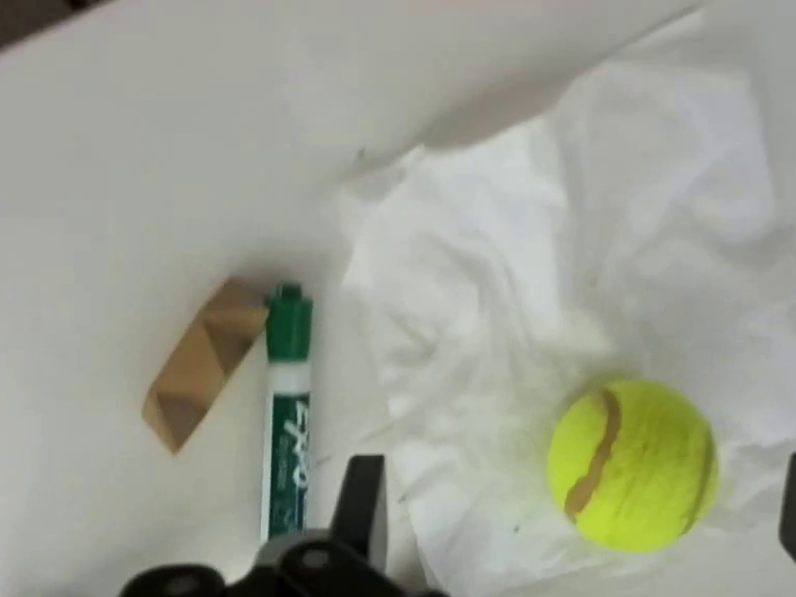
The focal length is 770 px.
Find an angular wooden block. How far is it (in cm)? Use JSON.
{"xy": [225, 327], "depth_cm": 27.6}
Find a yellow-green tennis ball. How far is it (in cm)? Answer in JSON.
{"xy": [633, 471], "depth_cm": 26.0}
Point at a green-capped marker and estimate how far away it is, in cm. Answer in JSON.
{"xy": [290, 306], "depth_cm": 27.6}
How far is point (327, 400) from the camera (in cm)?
29.9
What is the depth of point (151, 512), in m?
0.299
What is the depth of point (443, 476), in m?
0.306
